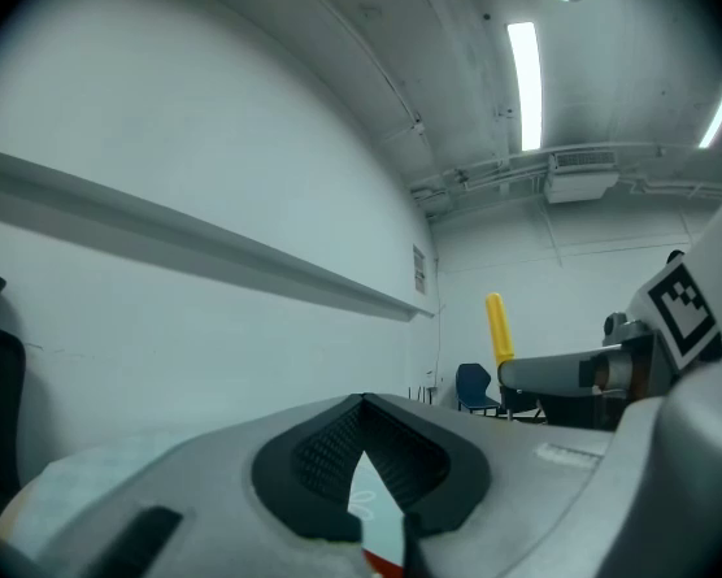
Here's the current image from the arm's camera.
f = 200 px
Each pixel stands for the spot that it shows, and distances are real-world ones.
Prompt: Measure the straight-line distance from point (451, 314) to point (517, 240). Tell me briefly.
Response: Approximately 1.38 meters.

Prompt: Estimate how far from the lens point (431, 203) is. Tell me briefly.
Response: Depth: 2.61 meters.

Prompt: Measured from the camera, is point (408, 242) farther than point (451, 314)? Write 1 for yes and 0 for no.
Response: 0

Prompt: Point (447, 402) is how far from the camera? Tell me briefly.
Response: About 2.28 meters from the camera.

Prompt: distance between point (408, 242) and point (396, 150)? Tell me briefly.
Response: Best guess: 0.99 meters.

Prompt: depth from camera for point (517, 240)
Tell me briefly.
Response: Looks like 2.26 meters.

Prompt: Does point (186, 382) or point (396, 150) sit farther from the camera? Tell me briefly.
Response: Point (396, 150), by depth.

